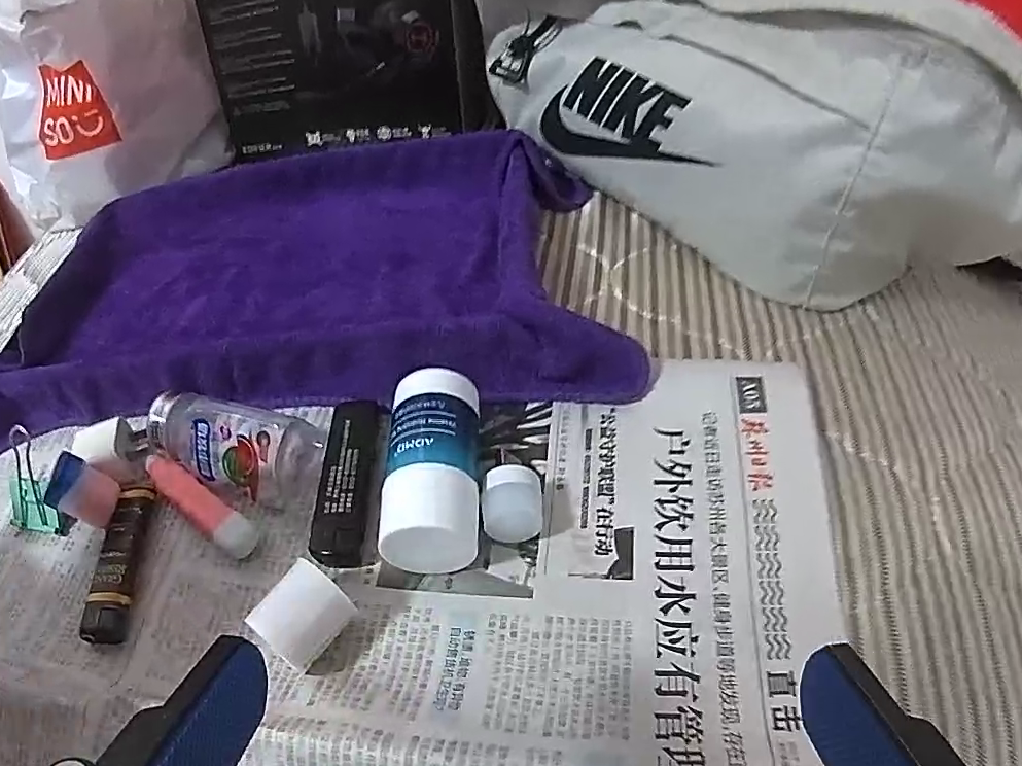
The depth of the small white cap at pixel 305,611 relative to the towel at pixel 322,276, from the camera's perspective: closer.
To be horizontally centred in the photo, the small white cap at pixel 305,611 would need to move right.
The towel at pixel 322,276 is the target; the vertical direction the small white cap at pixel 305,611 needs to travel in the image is up.
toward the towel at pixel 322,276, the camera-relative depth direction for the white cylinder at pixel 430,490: farther
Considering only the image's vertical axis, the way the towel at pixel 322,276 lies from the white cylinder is up.
